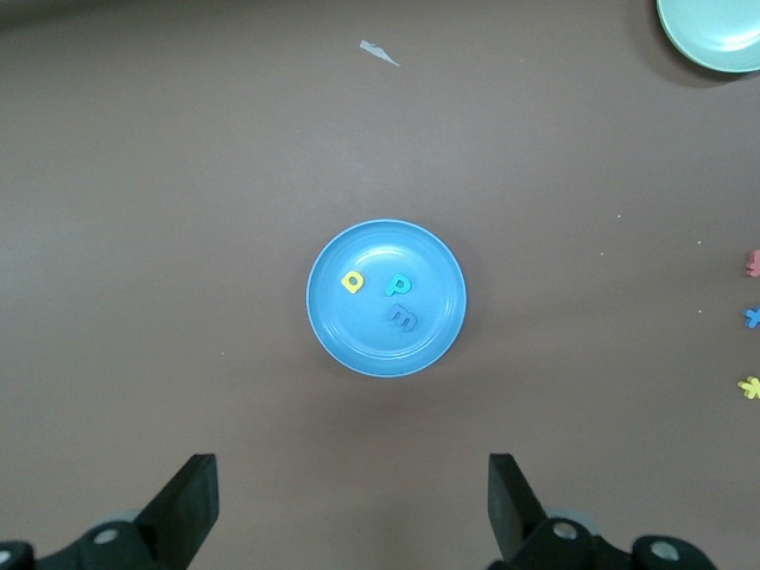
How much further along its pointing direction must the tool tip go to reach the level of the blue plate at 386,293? 42.5 centimetres more.
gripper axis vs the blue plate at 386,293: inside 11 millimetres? nope
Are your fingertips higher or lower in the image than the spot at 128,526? The fingertips are higher in the image.
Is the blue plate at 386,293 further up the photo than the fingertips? Yep.
